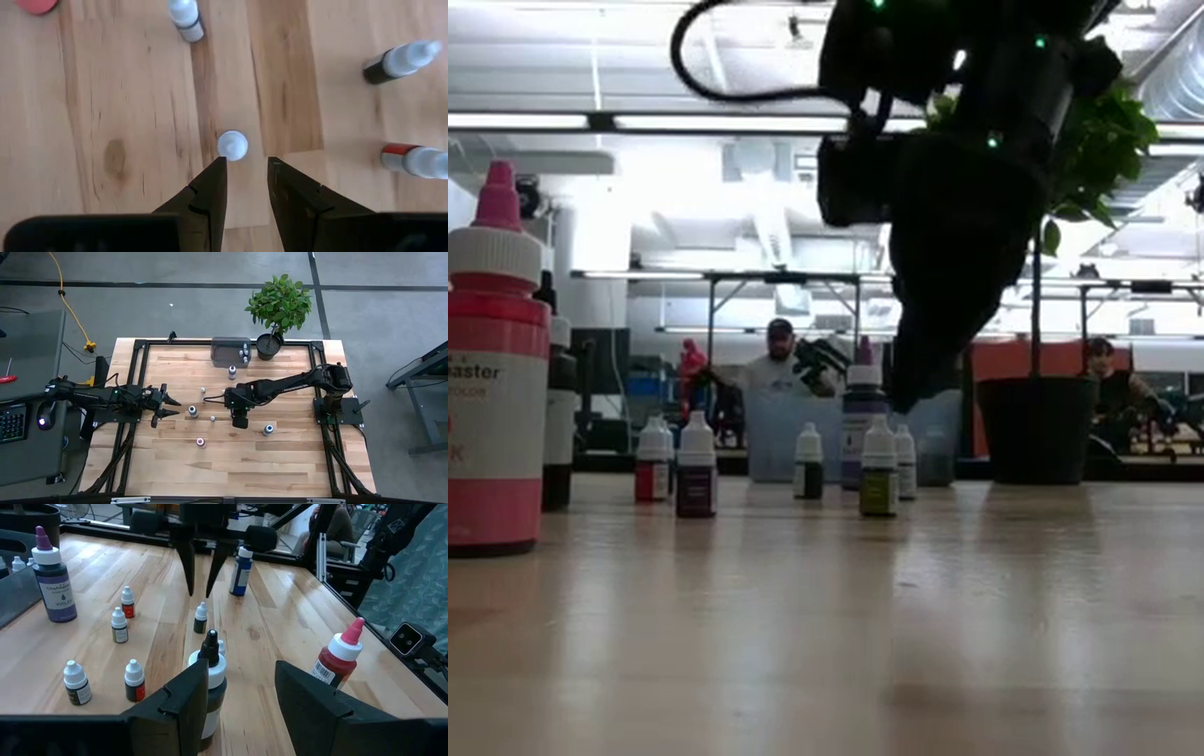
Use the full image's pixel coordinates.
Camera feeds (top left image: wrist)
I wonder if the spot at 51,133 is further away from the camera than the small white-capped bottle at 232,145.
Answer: Yes
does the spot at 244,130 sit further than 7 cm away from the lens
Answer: Yes
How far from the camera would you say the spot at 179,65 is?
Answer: About 16.6 cm.
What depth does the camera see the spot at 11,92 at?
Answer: Roughly 17.2 cm.
